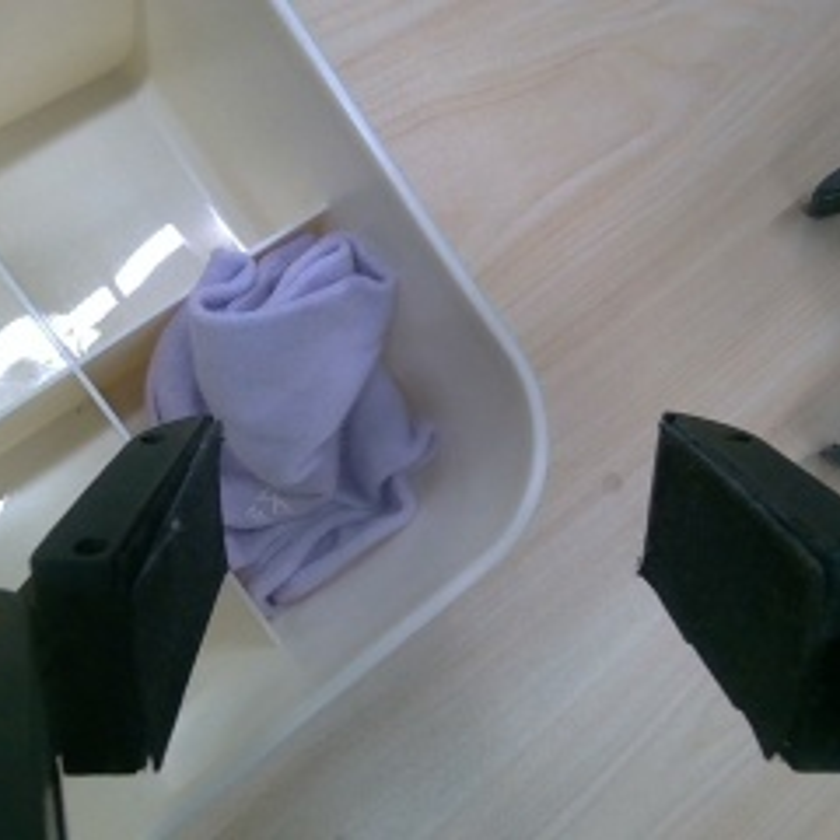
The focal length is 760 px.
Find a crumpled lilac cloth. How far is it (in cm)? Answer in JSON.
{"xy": [299, 411], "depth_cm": 14.2}
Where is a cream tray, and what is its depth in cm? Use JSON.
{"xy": [498, 376], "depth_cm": 13.1}
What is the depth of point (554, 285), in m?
0.219
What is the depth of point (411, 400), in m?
0.164
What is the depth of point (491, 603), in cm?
20.8
